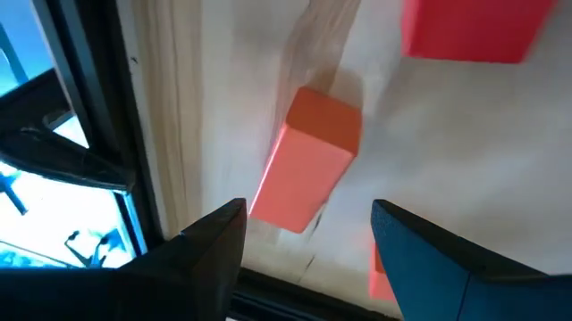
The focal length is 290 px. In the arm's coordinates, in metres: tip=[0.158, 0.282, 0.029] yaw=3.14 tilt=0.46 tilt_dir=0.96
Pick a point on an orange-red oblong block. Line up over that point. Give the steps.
Orange-red oblong block: pixel (307, 160)
Going straight down, the gripper lands at: (320, 193)
Gap right in the image ~ -0.006 m
Gap up in the image ~ 0.017 m
Image right, in the arm's axes = (cos(yaw), sin(yaw)) = (cos(3.14), sin(3.14)) = (-1.000, 0.002)
Image up, in the arm's axes = (-sin(yaw), cos(yaw)) = (-0.002, -1.000)
Move = gap right * image right + gap up * image up = -0.006 * (-1.000, 0.002) + 0.017 * (-0.002, -1.000) = (0.006, -0.017) m
New position = tip + move = (0.158, 0.282) + (0.006, -0.017) = (0.164, 0.265) m
Distance to move = sqrt(0.006**2 + (-0.017)**2) = 0.018 m
Lined up to begin with (within 0.02 m)? 0.018 < 0.02, so yes
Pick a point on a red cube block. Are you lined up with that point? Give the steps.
Red cube block: pixel (473, 26)
Going straight down, the gripper lands at: (320, 193)
Gap right in the image ~ 0.032 m
Gap up in the image ~ 0.066 m
Image right, in the arm's axes = (cos(yaw), sin(yaw)) = (cos(3.14), sin(3.14)) = (-1.000, 0.002)
Image up, in the arm's axes = (-sin(yaw), cos(yaw)) = (-0.002, -1.000)
Move = gap right * image right + gap up * image up = 0.032 * (-1.000, 0.002) + 0.066 * (-0.002, -1.000) = (-0.032, -0.066) m
New position = tip + move = (0.158, 0.282) + (-0.032, -0.066) = (0.126, 0.216) m
Distance to move = sqrt((-0.032)**2 + (-0.066)**2) = 0.073 m
Lined up (within 0.02 m)? 0.073 >= 0.02, so no
